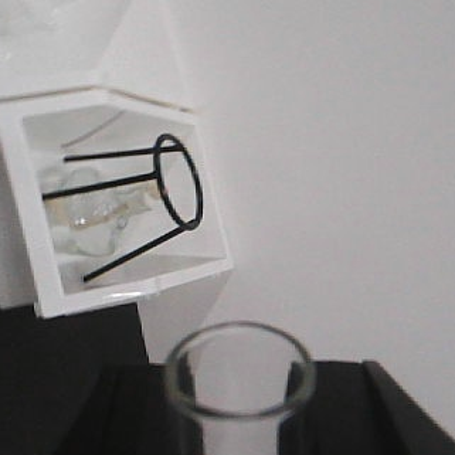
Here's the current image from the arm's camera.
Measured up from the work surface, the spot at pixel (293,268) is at 18.4 centimetres.
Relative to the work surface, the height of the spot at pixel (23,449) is 0.0 centimetres.
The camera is 35.8 centimetres above the work surface.
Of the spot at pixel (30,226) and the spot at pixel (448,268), the spot at pixel (448,268) is higher.
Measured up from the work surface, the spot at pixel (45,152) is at 4.6 centimetres.
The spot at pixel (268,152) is 19.2 centimetres above the work surface.
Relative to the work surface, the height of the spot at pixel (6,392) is 0.0 centimetres.
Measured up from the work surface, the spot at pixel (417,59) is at 34.4 centimetres.
